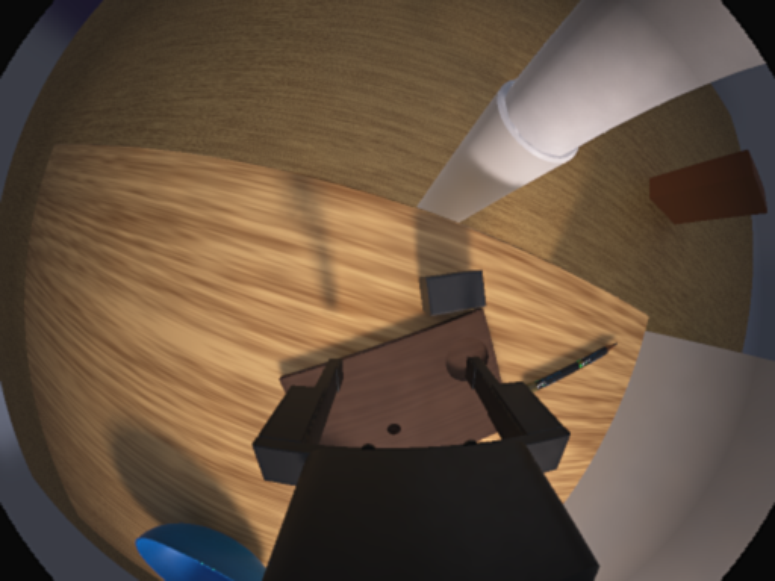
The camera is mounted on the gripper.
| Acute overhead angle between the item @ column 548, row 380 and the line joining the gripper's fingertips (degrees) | 14 |
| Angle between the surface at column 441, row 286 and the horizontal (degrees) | 1 |
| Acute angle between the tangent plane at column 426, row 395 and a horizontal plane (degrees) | 0 |
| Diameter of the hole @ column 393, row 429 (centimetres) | 1 |
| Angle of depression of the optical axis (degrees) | 85 |
